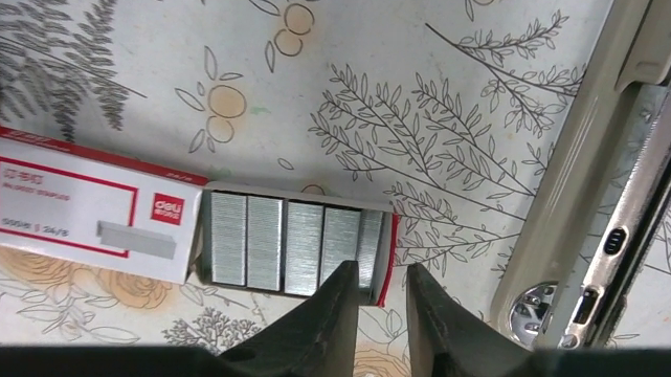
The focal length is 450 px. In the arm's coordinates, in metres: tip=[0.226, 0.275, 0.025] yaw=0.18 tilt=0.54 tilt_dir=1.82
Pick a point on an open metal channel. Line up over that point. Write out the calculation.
Open metal channel: at (648, 150)
Spot straight below the gripper: (383, 256)
Gap right in the picture ≈ 0.075 m
Gap up in the picture ≈ 0.043 m
Picture right, in the arm's axes = (cos(yaw), sin(yaw)) = (cos(0.18), sin(0.18)) = (0.984, 0.179)
Picture up, in the arm's axes = (-sin(yaw), cos(yaw)) = (-0.179, 0.984)
Move = gap right × picture right + gap up × picture up = 0.075 × (0.984, 0.179) + 0.043 × (-0.179, 0.984) = (0.066, 0.056) m
New position = tip + move = (0.226, 0.275) + (0.066, 0.056) = (0.292, 0.331) m
Distance to move = √(0.066² + 0.056²) = 0.087 m
Already lined up (within 0.02 m)? 0.087 ≥ 0.02, so no
